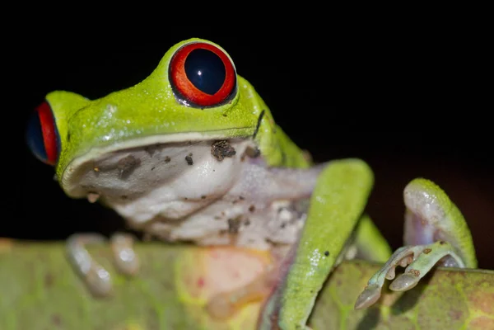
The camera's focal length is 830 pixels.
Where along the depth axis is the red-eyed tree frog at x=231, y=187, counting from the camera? 7.3 cm
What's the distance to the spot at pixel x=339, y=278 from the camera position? 6.3 cm
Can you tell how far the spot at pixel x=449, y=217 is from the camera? 7.0 cm
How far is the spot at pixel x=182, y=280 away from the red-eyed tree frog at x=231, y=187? 0.9 cm
